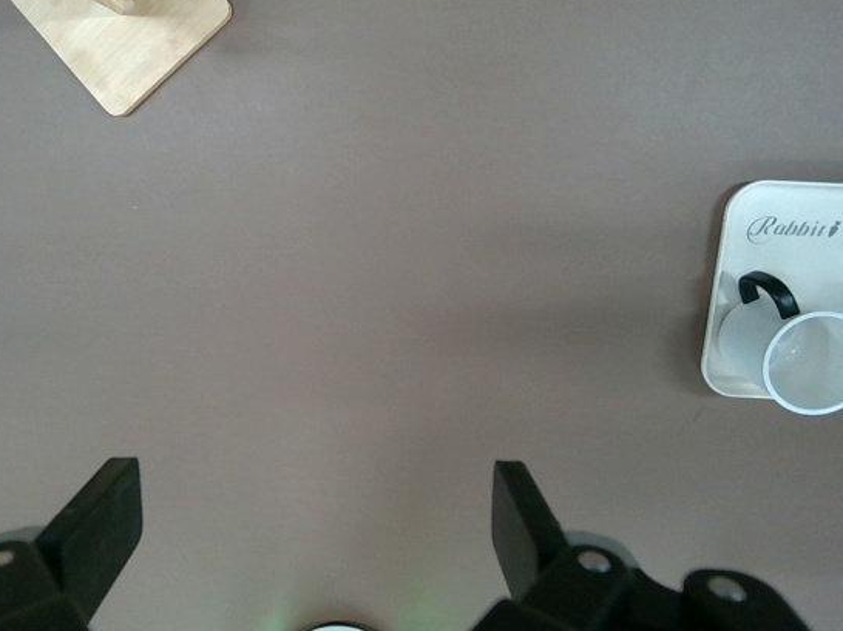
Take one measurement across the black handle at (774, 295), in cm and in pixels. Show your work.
Real size ≈ 6.0 cm
Edge pixels: (738, 281), (797, 305)
Size in the image = sqrt((797 - 738)^2 + (305 - 281)^2) = 64 px
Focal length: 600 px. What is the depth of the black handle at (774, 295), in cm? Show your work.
Depth = focal length * real size / size in the image = 600 * 6.0 / 64 = 56.2 cm
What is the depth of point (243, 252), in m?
0.62
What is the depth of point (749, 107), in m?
0.57
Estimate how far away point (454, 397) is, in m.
0.63
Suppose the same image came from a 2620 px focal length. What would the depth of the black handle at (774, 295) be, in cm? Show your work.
Depth = focal length * real size / size in the image = 2620 * 6.0 / 64 = 245.6 cm
